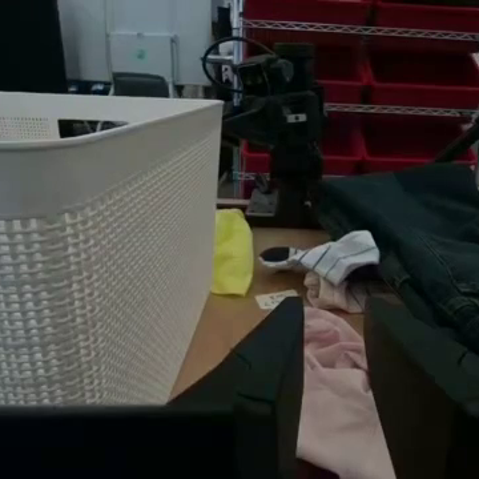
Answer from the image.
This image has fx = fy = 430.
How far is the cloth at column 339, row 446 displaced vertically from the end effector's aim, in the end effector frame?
Down: 17.6cm
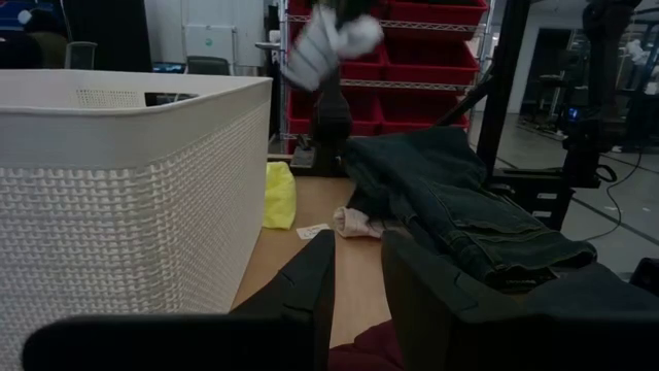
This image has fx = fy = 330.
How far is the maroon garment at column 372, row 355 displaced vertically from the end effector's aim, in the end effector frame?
Down: 17.1cm
